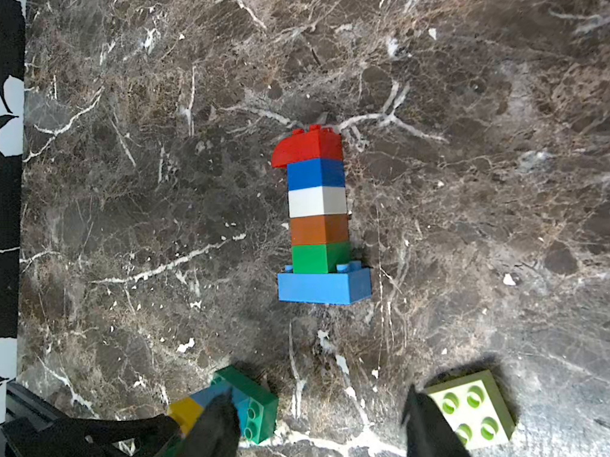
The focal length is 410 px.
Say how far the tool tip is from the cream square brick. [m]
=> 0.181
